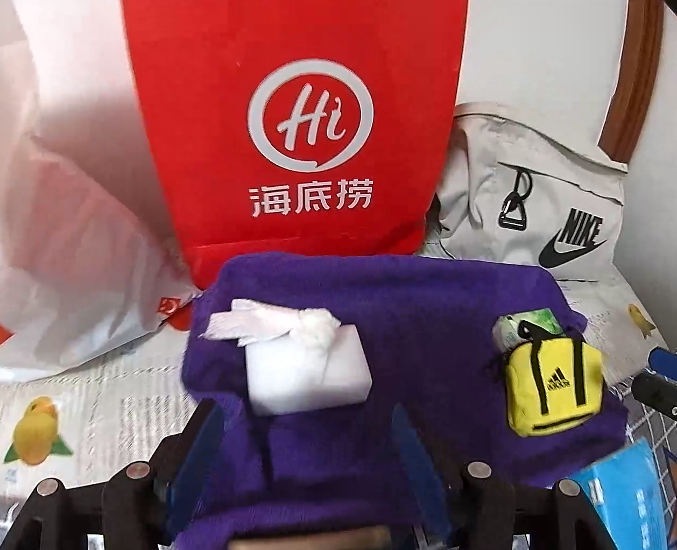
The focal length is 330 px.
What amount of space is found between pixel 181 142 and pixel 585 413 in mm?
378

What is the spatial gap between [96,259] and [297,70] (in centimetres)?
18.4

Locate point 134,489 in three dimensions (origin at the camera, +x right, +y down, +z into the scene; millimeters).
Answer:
(-47, 49, 54)

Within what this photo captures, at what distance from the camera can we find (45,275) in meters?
0.141

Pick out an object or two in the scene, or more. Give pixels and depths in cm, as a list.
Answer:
- white tissue pack [309,372]: 20.5 cm

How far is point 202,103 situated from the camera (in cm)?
18.0

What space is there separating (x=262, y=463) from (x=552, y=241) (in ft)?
1.147

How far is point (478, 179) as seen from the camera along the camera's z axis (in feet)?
0.999

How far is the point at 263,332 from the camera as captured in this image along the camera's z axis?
0.711 feet

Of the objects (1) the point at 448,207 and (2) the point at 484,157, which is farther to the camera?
(1) the point at 448,207

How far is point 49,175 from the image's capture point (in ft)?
0.457

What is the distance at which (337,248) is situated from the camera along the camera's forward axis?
0.971 feet

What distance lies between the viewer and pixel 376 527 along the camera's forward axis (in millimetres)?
122

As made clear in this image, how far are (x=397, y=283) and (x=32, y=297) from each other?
28.8 cm

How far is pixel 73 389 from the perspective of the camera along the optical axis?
0.201 metres

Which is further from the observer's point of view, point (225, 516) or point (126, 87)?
point (126, 87)

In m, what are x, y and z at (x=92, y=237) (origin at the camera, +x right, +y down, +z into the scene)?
(-0.166, -0.032, 0.180)

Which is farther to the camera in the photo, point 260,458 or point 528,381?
point 528,381
